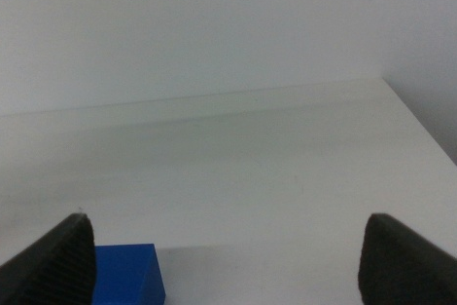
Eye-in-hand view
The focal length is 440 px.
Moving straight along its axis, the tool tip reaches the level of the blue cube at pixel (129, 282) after 125mm.
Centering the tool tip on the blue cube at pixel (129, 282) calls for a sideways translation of 52mm left.
